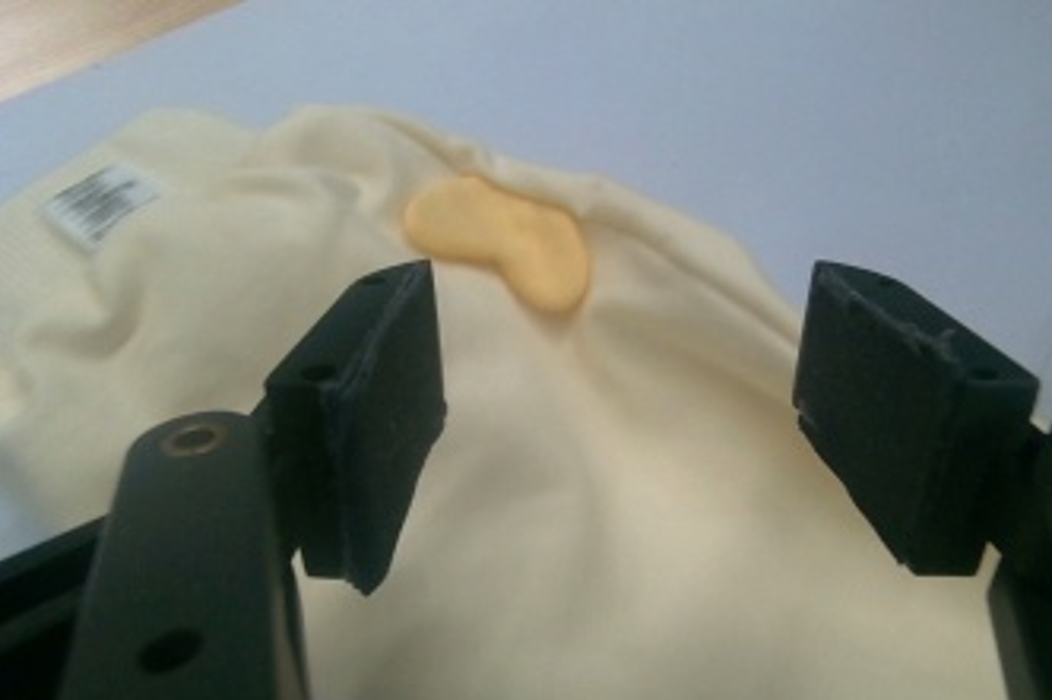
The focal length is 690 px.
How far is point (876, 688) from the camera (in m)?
0.15
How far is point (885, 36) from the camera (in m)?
0.30
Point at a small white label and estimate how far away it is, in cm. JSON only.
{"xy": [99, 201], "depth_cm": 14.1}
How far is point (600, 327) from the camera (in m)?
0.17
